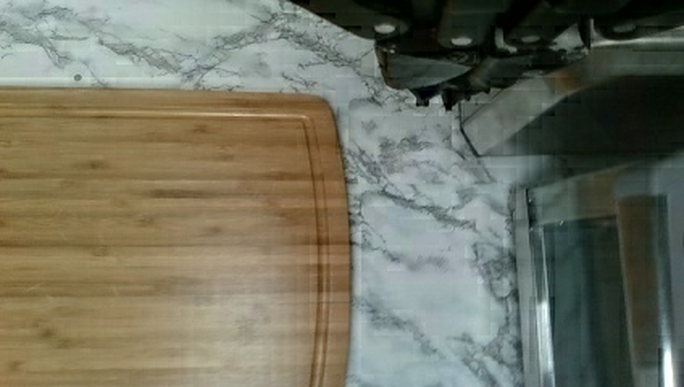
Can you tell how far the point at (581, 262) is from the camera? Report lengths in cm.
around 37.1cm
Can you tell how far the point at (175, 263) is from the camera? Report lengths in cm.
around 37.6cm
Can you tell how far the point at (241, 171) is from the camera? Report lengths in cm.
around 39.1cm
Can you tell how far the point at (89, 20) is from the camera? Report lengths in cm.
around 41.6cm
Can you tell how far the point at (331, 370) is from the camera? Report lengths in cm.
around 37.7cm
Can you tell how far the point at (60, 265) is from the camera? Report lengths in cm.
around 36.9cm
